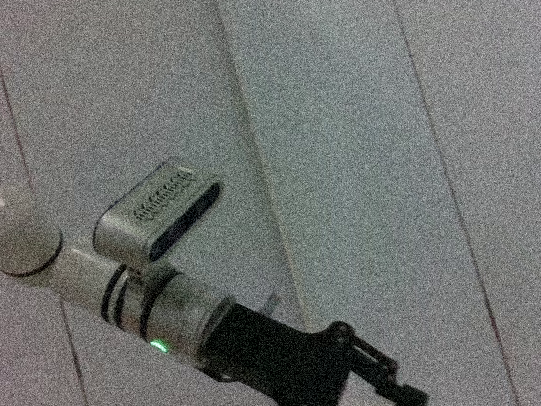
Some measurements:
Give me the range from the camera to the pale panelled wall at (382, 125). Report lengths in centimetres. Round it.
Its depth is about 83cm.
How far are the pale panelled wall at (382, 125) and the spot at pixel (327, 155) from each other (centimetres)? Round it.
It comes to 14cm.
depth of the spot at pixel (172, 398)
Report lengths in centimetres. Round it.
Somewhere near 97cm.
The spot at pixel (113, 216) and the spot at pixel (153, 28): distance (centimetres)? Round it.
They're about 74cm apart.
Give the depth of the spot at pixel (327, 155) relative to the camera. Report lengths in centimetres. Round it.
That's 95cm.
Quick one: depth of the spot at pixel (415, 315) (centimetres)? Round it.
Close to 84cm.
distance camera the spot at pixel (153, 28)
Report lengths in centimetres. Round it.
It's roughly 105cm from the lens.
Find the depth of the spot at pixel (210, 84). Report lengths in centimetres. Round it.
The spot at pixel (210, 84) sits about 109cm away.
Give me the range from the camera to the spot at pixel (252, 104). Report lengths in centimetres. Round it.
Somewhere near 111cm.
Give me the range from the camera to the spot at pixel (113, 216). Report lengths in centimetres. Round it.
39cm.
